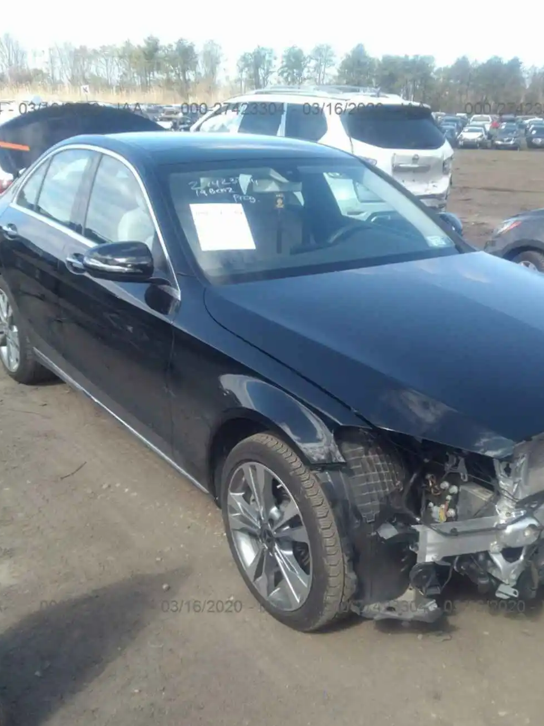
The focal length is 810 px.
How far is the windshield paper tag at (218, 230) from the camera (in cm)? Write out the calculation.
Edges: (189, 204), (255, 249)
Real span ≈ 36.7 cm
Span in pixels = sqrt((255 - 189)^2 + (249 - 204)^2) = 80 px
Depth = focal length * real span / span in pixels = 810 * 36.7 / 80 = 371.6 cm
